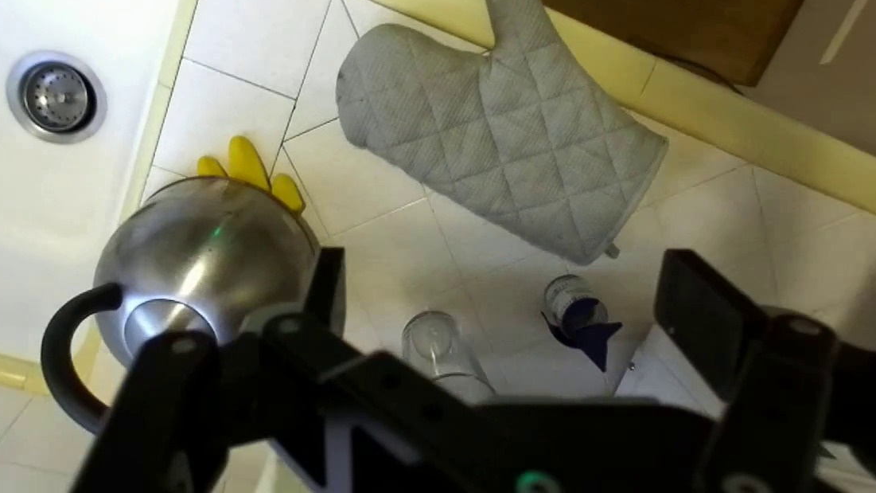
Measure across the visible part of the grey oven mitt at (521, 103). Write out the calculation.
Actual span ≈ 28.3 cm
Endpoints: (383, 25), (652, 178)
Span in the image = √((652 − 383)² + (178 − 25)²) = 309 px
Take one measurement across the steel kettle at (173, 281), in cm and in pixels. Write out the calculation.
Actual span ≈ 22.9 cm
Endpoints: (41, 365), (289, 209)
Span in the image = √((289 − 41)² + (365 − 209)²) = 293 px
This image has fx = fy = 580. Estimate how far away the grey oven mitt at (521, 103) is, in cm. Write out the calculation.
Depth = focal length × actual span / span in the image = 580 × 28.3 / 309 = 53.1 cm
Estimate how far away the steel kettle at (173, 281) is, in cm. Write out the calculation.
Depth = focal length × actual span / span in the image = 580 × 22.9 / 293 = 45.3 cm
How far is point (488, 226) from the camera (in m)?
0.61
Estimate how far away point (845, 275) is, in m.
0.66
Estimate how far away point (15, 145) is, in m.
0.56
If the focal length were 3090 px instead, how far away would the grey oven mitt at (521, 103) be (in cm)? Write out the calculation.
Depth = focal length × actual span / span in the image = 3090 × 28.3 / 309 = 283.0 cm
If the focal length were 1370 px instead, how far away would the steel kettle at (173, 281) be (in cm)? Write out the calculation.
Depth = focal length × actual span / span in the image = 1370 × 22.9 / 293 = 107.1 cm
